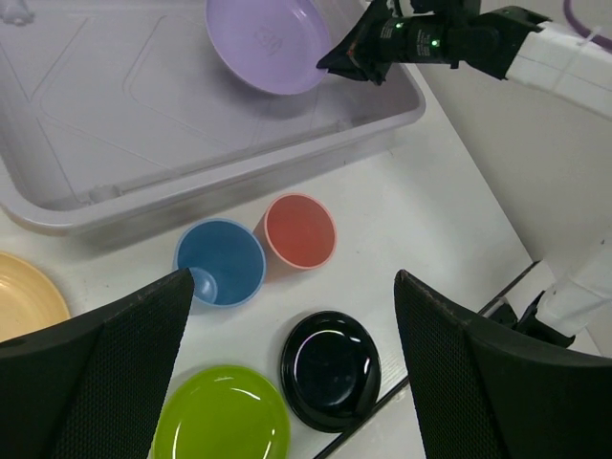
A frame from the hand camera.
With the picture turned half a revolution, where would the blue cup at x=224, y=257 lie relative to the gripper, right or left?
Right
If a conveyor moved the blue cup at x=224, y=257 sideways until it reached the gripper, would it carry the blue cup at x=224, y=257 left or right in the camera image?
Right
